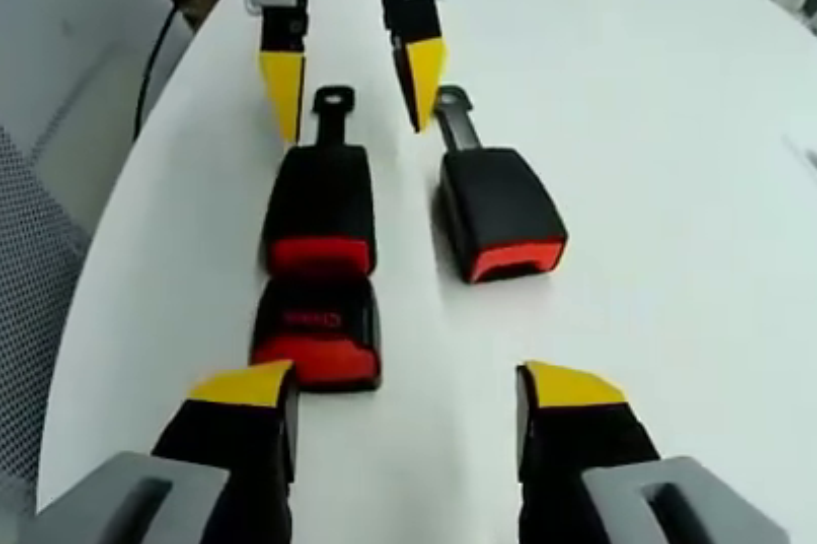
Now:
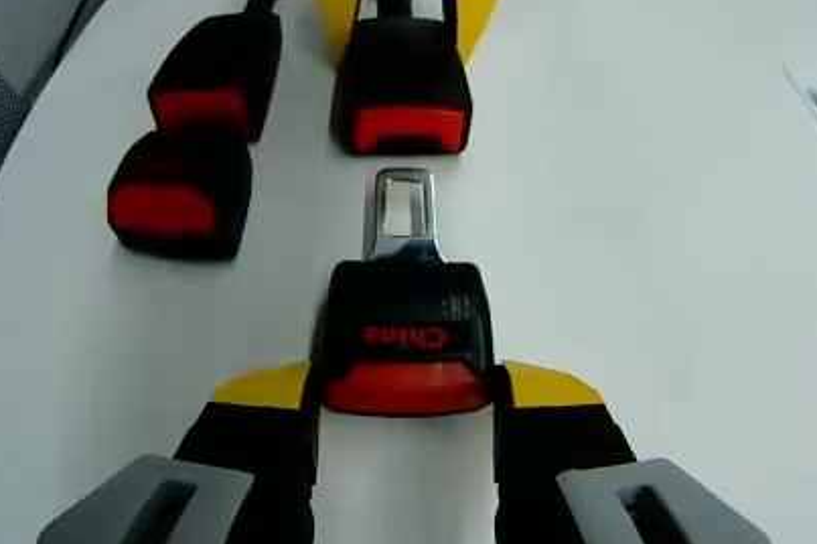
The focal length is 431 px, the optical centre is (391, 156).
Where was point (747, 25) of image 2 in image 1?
[746, 85]
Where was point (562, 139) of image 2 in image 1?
[624, 238]
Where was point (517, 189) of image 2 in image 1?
[600, 290]
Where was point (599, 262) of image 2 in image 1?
[669, 338]
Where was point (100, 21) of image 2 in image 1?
[151, 139]
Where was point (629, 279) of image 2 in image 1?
[692, 346]
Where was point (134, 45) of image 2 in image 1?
[202, 171]
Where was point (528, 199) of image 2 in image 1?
[609, 298]
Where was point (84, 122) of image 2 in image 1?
[168, 259]
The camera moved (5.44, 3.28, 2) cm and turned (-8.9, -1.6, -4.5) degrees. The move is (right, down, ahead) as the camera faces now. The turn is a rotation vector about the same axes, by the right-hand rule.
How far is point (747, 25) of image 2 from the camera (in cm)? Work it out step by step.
Same point in image 1: (746, 85)
Lens distortion: too large to triangulate
Depth by eye ≈ 31.7 cm
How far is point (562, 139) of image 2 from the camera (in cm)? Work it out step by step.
Same point in image 1: (624, 238)
Lens distortion: too large to triangulate
Depth by eye ≈ 20.5 cm
